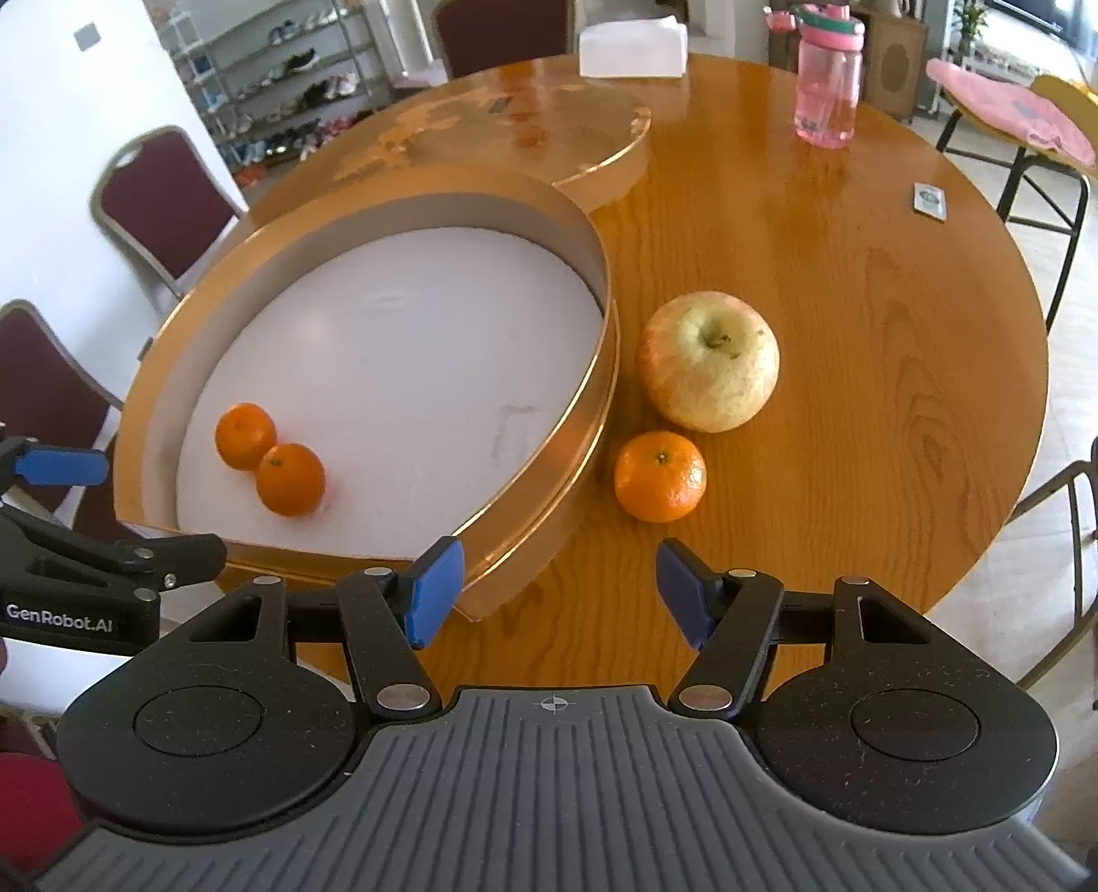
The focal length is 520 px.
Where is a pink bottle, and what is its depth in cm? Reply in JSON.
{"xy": [827, 83], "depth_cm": 40.0}
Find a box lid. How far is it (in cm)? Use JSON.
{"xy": [521, 130], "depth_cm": 46.1}
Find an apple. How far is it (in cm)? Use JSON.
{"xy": [710, 361], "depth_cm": 24.4}
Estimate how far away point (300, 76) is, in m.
2.20
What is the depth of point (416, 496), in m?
0.28
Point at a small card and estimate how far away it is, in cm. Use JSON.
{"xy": [930, 200], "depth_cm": 39.1}
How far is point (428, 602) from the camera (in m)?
0.10
